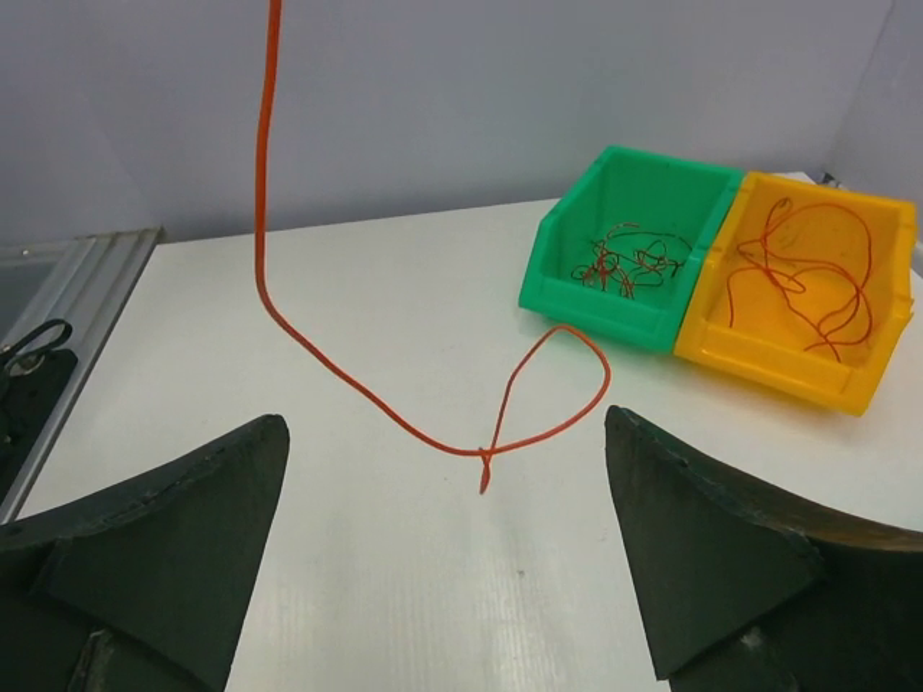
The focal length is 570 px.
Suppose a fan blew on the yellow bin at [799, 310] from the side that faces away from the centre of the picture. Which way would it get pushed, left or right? Left
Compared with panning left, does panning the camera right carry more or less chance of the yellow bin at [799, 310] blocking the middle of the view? More
